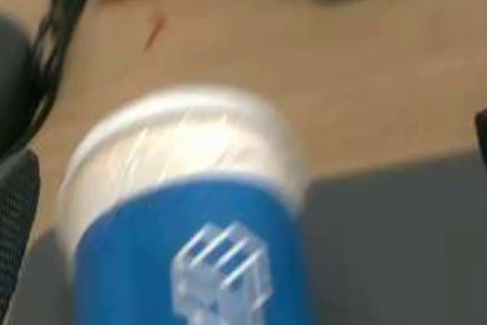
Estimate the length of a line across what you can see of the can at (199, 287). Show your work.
True size ~ 7.8 cm
Edge pixels: (73, 300), (305, 278)
Size in the image = sqrt((305 - 73)**2 + (300 - 278)**2) = 233 px
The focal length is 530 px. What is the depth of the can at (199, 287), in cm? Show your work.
Depth = focal length * true size / size in the image = 530 * 7.8 / 233 = 17.7 cm
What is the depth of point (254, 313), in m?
0.15
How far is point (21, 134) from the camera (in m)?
0.35
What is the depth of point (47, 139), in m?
0.35
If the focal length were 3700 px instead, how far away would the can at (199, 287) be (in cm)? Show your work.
Depth = focal length * true size / size in the image = 3700 * 7.8 / 233 = 123.9 cm
